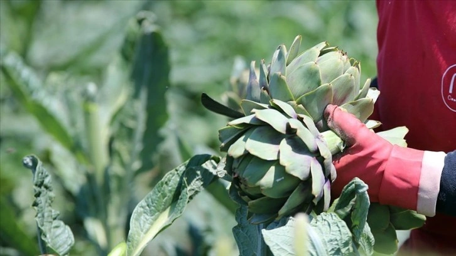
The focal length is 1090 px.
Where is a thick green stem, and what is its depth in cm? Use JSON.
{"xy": [97, 155], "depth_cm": 178.5}
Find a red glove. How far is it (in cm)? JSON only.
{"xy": [384, 166], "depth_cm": 127.1}
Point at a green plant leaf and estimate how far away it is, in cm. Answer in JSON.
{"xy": [150, 85], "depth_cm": 177.4}
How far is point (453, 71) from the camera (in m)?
1.327
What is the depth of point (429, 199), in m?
1.271
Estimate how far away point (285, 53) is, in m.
1.264
